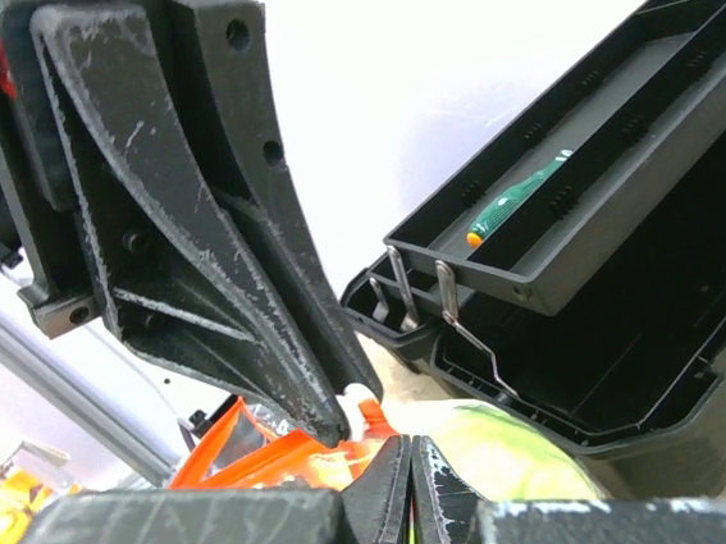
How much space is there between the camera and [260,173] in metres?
0.160

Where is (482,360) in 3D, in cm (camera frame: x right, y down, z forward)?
(8.2, 6.1, 37.4)

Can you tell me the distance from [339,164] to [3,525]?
3.062ft

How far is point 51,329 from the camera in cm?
17.6

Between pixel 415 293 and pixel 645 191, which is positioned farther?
pixel 415 293

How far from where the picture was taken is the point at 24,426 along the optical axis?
0.907m

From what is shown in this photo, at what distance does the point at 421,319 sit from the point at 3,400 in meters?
0.749

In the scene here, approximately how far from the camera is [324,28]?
0.697m

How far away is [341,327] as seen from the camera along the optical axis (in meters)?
0.160

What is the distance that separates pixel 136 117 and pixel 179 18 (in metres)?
0.031

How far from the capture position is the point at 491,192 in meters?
0.394

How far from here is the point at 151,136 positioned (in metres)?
0.140

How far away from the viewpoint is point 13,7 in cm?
12.7

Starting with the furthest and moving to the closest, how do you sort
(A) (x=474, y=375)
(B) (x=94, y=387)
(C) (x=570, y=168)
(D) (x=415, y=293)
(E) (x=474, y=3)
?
1. (B) (x=94, y=387)
2. (E) (x=474, y=3)
3. (D) (x=415, y=293)
4. (A) (x=474, y=375)
5. (C) (x=570, y=168)

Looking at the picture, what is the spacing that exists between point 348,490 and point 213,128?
0.105 m

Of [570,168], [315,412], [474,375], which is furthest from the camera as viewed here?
[474,375]

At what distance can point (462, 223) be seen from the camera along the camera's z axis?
15.16 inches

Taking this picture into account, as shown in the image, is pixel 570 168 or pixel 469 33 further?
pixel 469 33

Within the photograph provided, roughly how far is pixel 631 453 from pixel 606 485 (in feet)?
0.155

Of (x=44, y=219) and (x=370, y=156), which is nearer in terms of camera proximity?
(x=44, y=219)

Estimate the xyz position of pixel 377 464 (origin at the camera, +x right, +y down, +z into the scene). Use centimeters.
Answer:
(0.3, 3.8, 11.0)

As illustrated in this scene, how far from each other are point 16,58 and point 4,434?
2.690ft

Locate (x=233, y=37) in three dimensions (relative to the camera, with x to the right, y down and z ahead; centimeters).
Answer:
(-3.5, -6.3, 15.6)
